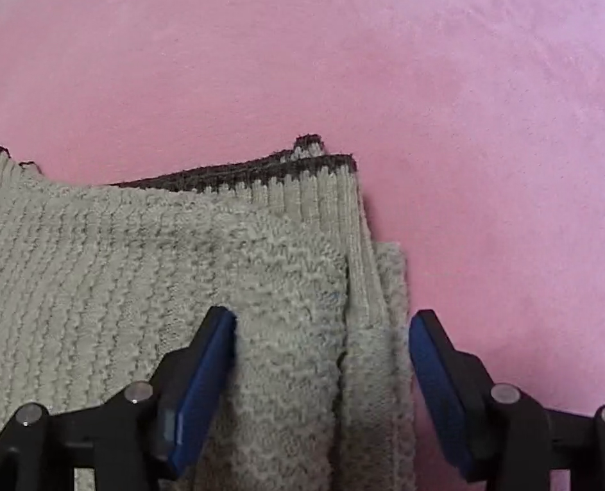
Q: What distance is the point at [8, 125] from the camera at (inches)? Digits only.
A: 10
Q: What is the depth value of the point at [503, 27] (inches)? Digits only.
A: 6
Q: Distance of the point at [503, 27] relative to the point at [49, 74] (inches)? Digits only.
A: 14
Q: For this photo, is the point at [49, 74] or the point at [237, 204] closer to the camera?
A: point at [237, 204]
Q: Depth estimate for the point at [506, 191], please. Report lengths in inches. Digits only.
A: 5
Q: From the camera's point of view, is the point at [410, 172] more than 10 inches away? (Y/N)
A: N
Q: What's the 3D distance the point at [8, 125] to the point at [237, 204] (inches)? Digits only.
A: 11
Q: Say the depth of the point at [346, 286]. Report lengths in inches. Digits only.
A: 5
